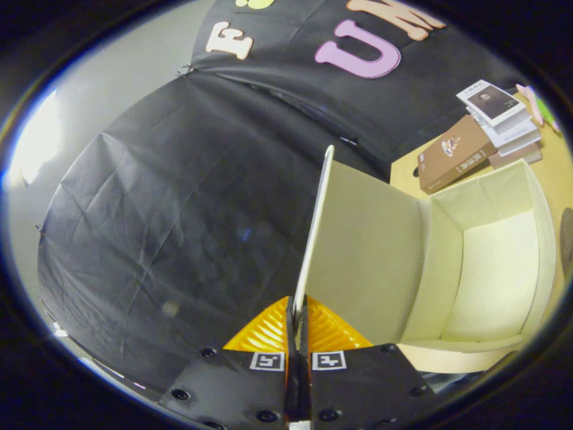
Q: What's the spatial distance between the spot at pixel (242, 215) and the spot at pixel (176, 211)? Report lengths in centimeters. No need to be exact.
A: About 22 cm, straight-line.
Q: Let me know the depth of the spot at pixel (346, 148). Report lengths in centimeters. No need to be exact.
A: Roughly 90 cm.
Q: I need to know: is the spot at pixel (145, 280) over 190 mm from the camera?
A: Yes.
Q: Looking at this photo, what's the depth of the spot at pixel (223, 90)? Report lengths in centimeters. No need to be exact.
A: About 74 cm.
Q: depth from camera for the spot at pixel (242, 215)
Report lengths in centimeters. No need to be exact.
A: Around 62 cm.
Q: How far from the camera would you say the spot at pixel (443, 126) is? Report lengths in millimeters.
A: 596 mm or so.
